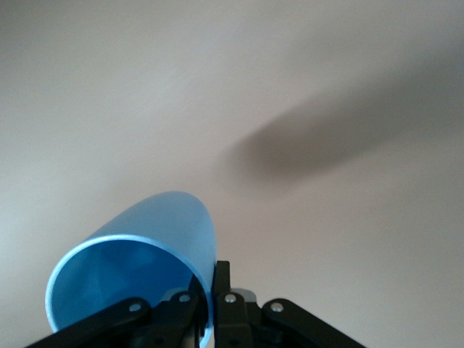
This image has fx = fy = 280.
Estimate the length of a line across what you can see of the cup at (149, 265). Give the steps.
True span ≈ 6.8 cm
Opposite edges: (63, 256), (213, 272)
Apparent span = √((213 − 63)² + (272 − 256)²) = 151 px
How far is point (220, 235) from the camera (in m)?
0.383
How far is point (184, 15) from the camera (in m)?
0.280
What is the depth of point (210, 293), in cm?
12.7
